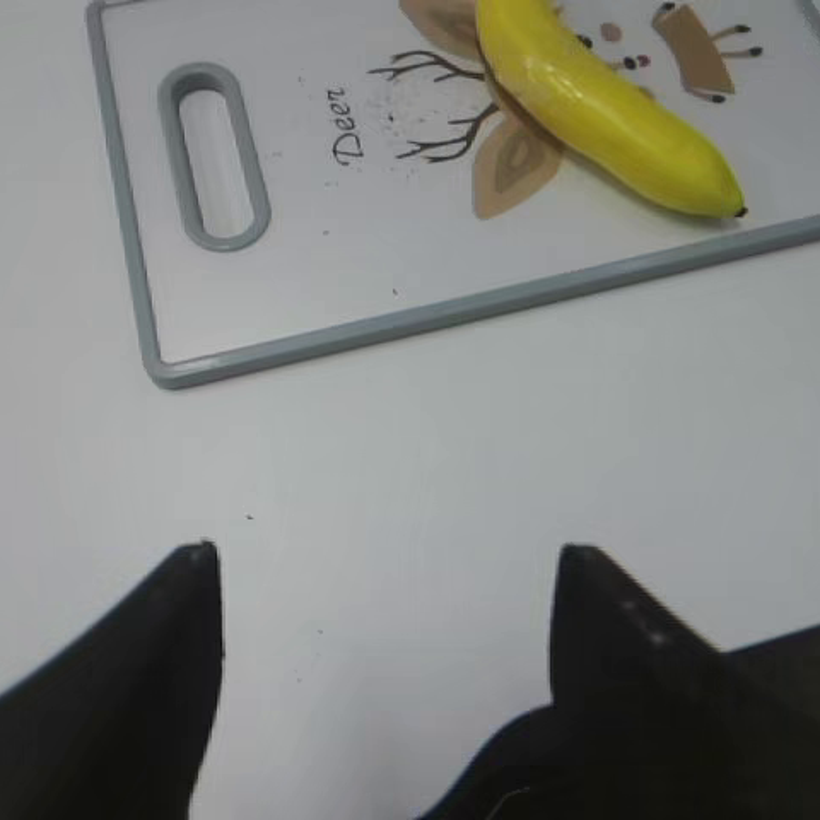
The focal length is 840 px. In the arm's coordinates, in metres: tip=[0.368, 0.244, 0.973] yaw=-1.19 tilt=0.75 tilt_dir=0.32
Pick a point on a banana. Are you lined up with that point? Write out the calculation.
Banana: pixel (557, 77)
Spot straight below the gripper: (346, 680)
Offset right in the picture: about 0.088 m
Offset up in the picture: about 0.255 m
Picture right, in the arm's axes = (cos(yaw), sin(yaw)) = (cos(-1.19), sin(-1.19)) = (0.372, -0.928)
Picture up, in the arm's axes = (-sin(yaw), cos(yaw)) = (0.928, 0.372)
Move = offset right * picture right + offset up * picture up = 0.088 * (0.372, -0.928) + 0.255 * (0.928, 0.372) = (0.269, 0.013) m
New position = tip + move = (0.368, 0.244) + (0.269, 0.013) = (0.637, 0.257) m
Distance to move = sqrt(0.269^2 + 0.013^2) = 0.269 m
Lined up (within 0.02 m)? 0.269 >= 0.02, so no
